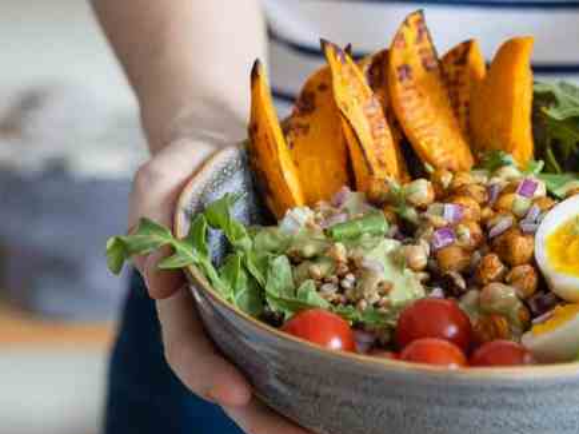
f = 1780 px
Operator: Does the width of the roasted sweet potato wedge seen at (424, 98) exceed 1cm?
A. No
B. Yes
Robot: B
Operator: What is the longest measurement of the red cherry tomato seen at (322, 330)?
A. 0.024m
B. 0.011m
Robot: A
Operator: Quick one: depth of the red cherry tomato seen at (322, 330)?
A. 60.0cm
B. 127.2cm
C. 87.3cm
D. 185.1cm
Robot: A
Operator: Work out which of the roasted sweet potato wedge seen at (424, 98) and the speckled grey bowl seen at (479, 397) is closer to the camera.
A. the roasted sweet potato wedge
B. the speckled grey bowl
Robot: B
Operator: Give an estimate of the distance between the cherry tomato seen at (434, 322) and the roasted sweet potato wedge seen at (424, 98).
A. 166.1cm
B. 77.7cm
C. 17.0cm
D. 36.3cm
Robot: C
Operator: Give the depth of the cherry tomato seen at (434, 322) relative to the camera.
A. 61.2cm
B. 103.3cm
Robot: A
